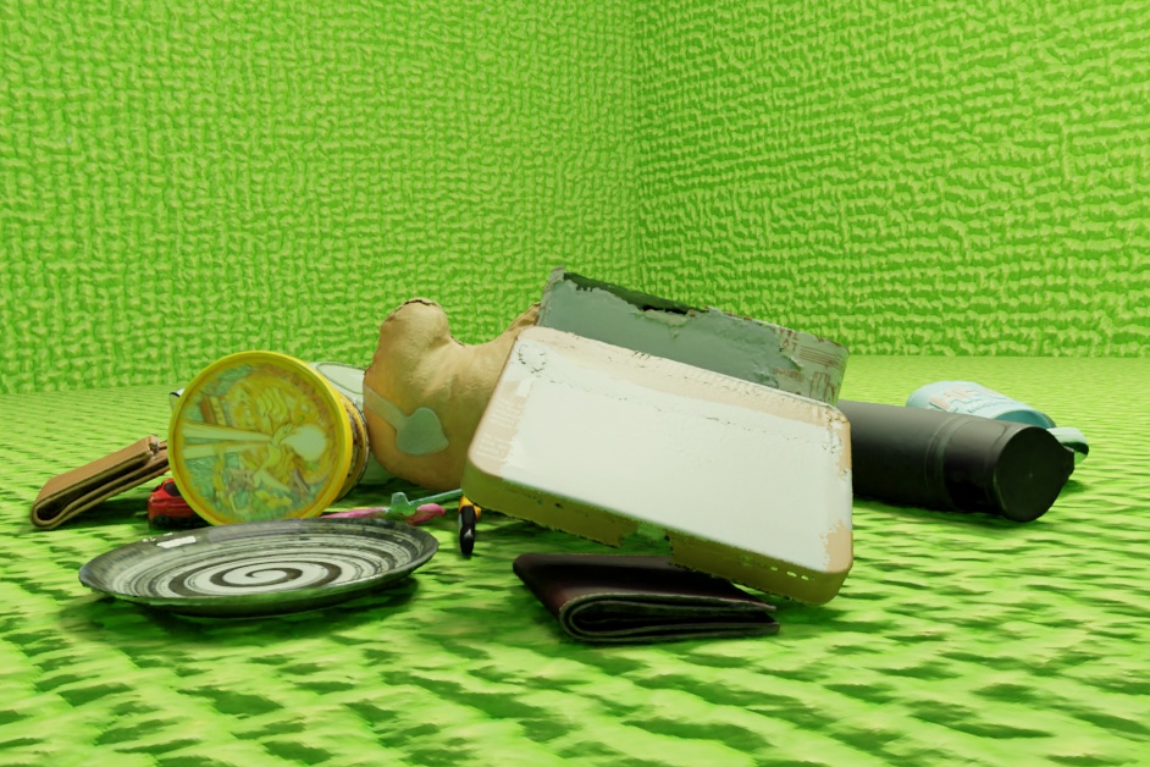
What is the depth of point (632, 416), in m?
0.535
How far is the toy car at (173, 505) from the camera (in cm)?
79.7
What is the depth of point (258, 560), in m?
0.560
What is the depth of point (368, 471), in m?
0.908
